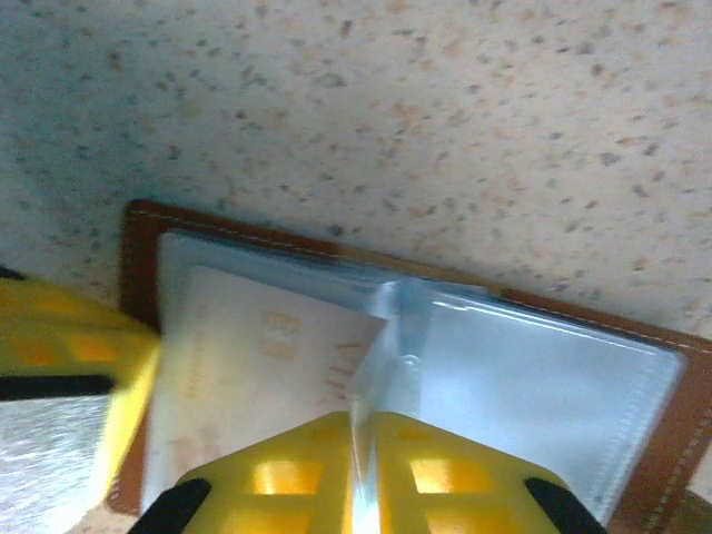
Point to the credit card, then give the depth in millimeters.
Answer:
[257, 355], 110 millimeters

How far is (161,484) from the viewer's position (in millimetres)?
128

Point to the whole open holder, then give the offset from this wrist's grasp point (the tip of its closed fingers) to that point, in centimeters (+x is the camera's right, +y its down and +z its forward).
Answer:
(668, 445), offset (8.8, 1.6, 3.1)

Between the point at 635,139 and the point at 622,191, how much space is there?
0.042 feet

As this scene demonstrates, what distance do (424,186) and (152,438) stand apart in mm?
105

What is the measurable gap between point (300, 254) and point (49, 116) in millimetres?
73

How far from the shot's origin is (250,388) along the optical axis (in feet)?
0.370

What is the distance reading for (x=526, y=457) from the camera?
0.123m

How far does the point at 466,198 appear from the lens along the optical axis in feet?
0.368

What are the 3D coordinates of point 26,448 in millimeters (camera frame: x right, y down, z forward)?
(-56, 30, 72)

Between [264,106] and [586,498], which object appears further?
[586,498]

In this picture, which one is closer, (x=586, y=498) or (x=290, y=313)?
(x=290, y=313)

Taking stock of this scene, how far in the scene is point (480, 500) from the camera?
58 millimetres

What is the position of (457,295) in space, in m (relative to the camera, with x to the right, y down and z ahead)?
(0.027, 0.006, 0.116)

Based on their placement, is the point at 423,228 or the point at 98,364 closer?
the point at 98,364

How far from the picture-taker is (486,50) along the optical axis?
0.102 meters

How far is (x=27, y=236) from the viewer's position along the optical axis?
0.119 m

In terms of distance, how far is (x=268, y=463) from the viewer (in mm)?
71
